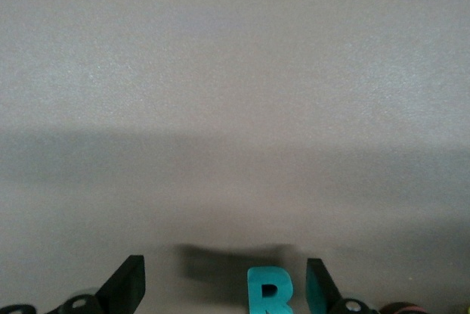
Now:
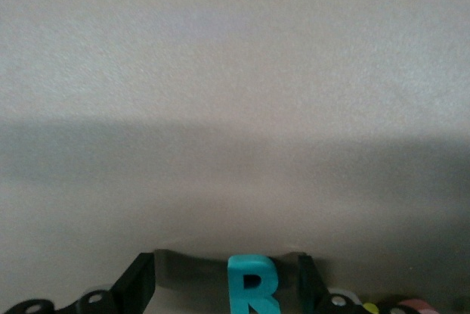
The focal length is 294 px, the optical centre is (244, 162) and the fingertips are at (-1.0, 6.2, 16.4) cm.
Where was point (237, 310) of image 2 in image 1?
out of view
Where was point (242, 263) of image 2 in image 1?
[260, 274]
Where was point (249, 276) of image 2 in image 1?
[267, 286]
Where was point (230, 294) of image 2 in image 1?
[249, 301]
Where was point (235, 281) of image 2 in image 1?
[254, 290]
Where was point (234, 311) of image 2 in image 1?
out of view
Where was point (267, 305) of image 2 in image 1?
[282, 312]
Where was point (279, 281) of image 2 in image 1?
[293, 290]
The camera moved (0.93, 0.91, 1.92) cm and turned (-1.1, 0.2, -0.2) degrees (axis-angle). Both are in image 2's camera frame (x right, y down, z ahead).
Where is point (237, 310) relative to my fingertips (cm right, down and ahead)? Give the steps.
In image 1: out of view, so can't triangulate
Depth by eye: about 14.8 cm
Right of the camera = (x - centre x) * depth / focal length = (237 - 244) * 14.8 / 294 = -0.4 cm
Down from the camera = (y - centre y) * depth / focal length = (310 - 162) * 14.8 / 294 = 7.5 cm
From the fingertips = (right, down, depth) - fingertips = (-0.4, 7.5, 14.8) - (-1.0, 6.2, 16.4) = (0.6, 1.3, -1.6) cm
If I closed now, would that point be between the fingertips? maybe
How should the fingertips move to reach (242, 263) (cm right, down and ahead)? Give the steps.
In image 1: (260, 274)
Lens distortion: small
Corrected for the turn = (260, 274) rotated by (1.1, -0.2, 0.2) degrees = (258, 268)
Parallax in x = 258 - 242 = 16 px
Pixels from centre = 258 - 244 = 14 px
Depth = (focal length * move right - pixels from centre * move ahead) / parallax = (294 * 0.93 - 14 * 1.92) / 16 = (273.42 - 26.88) / 16 = 246.54 / 16 = 15.4 cm
Right of the camera = (x - centre x) * depth / focal length = (242 - 244) * 15.4 / 294 = -0.1 cm
Down from the camera = (y - centre y) * depth / focal length = (263 - 162) * 15.4 / 294 = 5.3 cm
From the fingertips = (right, down, depth) - fingertips = (-0.1, 5.3, 15.4) - (-1.0, 6.2, 16.4) = (0.9, -0.9, -1.0) cm
If I closed now, would that point be between the fingertips? yes
